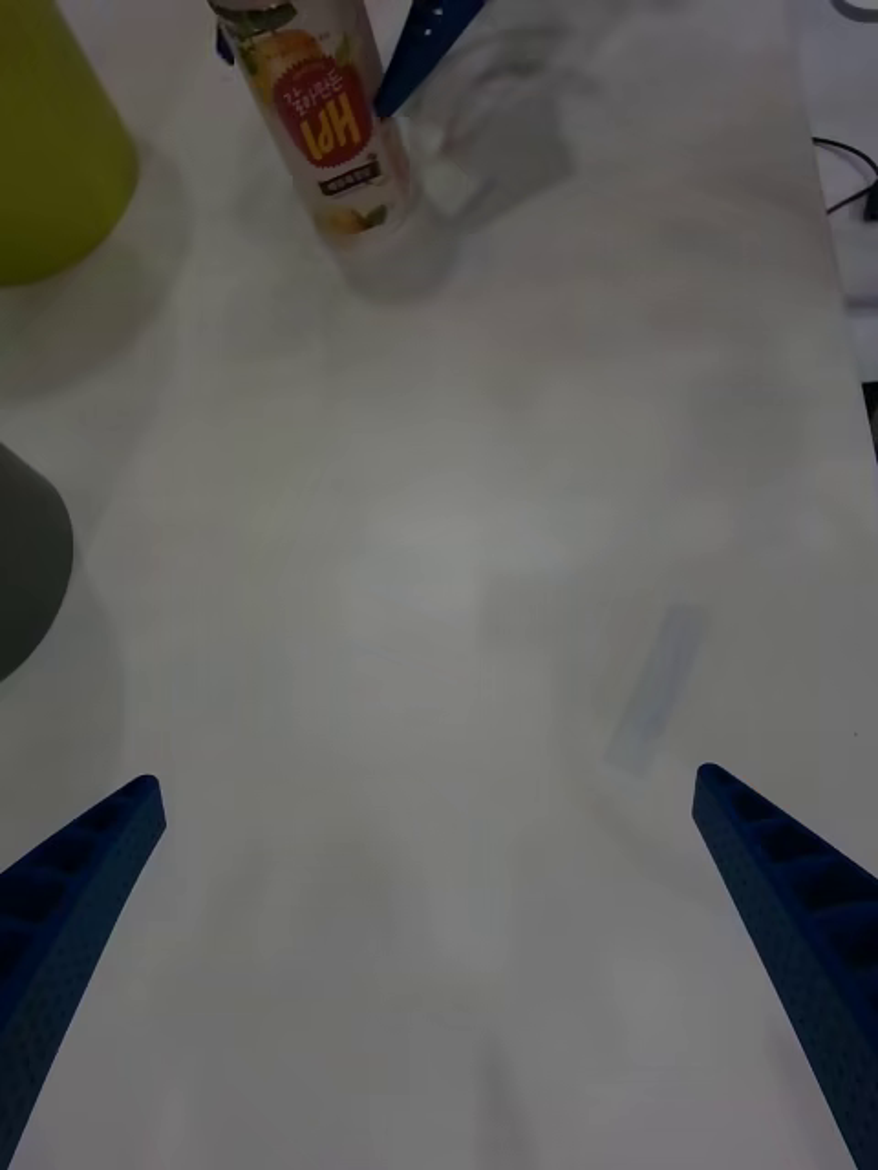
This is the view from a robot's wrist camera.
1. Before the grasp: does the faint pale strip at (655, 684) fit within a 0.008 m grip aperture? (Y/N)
N.
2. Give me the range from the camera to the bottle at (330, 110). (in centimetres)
35.3 cm.
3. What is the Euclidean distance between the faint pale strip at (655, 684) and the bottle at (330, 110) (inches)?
12.7 in.
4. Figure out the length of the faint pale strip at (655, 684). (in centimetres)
8.2 cm.
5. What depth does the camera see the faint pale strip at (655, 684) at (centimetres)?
33.1 cm.
